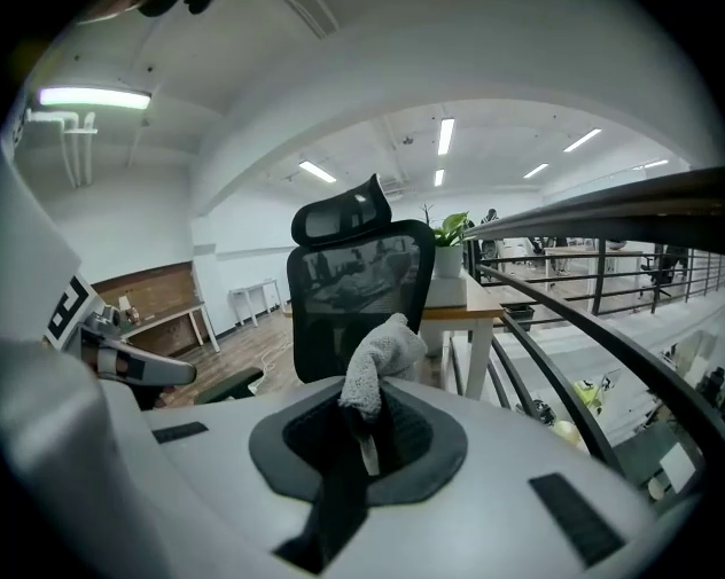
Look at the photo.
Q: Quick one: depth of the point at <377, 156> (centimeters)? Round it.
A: Close to 358 centimeters.
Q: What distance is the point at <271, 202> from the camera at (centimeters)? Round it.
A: Approximately 359 centimeters.
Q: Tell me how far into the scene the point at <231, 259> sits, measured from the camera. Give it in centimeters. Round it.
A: About 280 centimeters from the camera.
